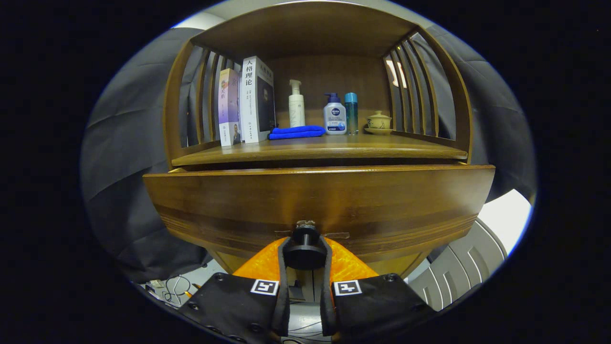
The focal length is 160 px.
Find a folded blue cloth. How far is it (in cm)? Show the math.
Location: (296, 132)
Edge pixels: (269, 134), (324, 130)
Size in the image = √((324 − 269)² + (134 − 130)²) = 55 px
Real size ≈ 13.5 cm
Distance from the camera = focal length × real size / size in the image = 160 × 13.5 / 55 = 39.3 cm
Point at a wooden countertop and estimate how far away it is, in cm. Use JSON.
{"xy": [405, 148], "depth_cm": 16.8}
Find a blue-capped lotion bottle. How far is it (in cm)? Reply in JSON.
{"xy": [335, 115], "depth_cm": 38.6}
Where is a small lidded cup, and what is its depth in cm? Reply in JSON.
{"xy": [378, 121], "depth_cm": 39.1}
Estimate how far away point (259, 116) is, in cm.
33.2
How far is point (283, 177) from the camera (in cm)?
13.8
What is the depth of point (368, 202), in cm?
14.1
